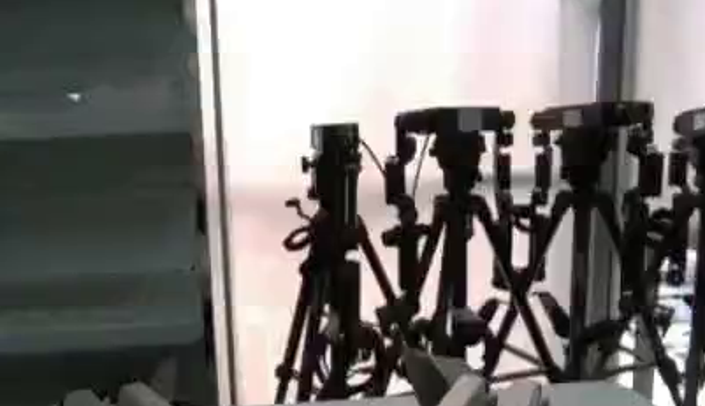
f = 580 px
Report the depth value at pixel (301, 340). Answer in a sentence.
By my estimate, pixel (301, 340) is 1.34 meters from the camera.
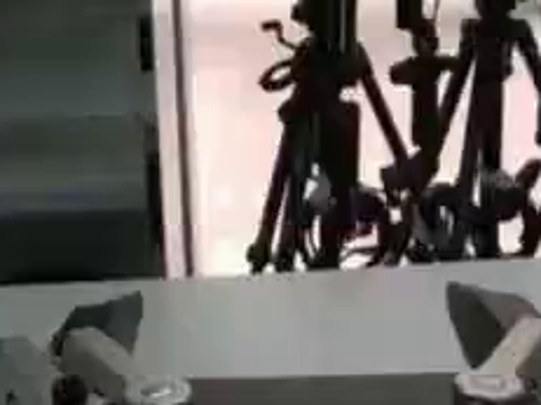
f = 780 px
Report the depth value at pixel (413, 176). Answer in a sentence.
By my estimate, pixel (413, 176) is 1.15 meters from the camera.
